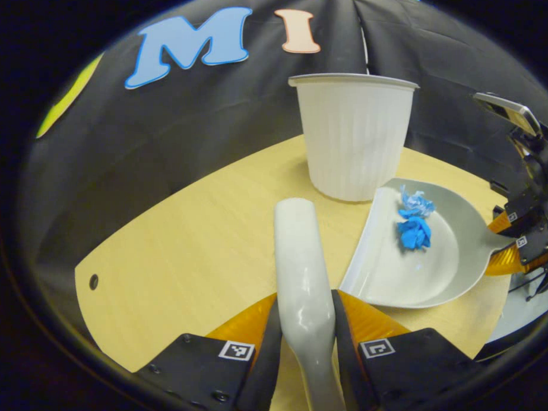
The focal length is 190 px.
Q1. Find the depth of the dustpan located at column 394, row 265. Give it in cm.
A1. 19.8

Q2. I'd like to know the distance between the white ribbed garbage bin located at column 354, row 134 and the small white broom located at column 298, row 247. Give it in cm.
A2. 18.2

Q3. Note to self: check how much farther the white ribbed garbage bin located at column 354, row 134 is from the camera than the small white broom located at column 298, row 247. Give it in cm.
A3. 8.3

Q4. From this vantage point, how far off is the point at column 176, row 227 in cm?
A4. 33.7

